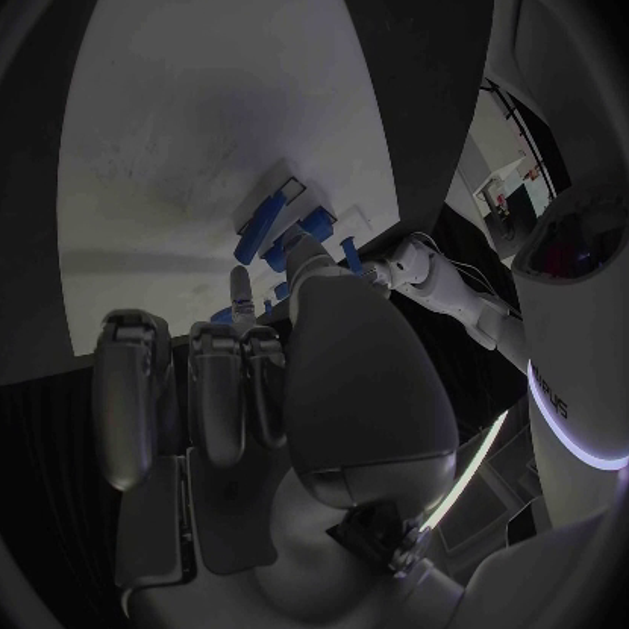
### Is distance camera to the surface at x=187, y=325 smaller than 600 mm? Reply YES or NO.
YES

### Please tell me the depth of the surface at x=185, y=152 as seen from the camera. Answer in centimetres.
roughly 7.2 cm

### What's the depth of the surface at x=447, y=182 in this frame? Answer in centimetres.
roughly 26.3 cm

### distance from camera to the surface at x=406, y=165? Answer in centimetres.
roughly 17.7 cm

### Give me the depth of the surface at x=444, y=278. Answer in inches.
roughly 17.3 in

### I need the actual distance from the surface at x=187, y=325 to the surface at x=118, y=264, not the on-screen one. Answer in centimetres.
roughly 21.4 cm

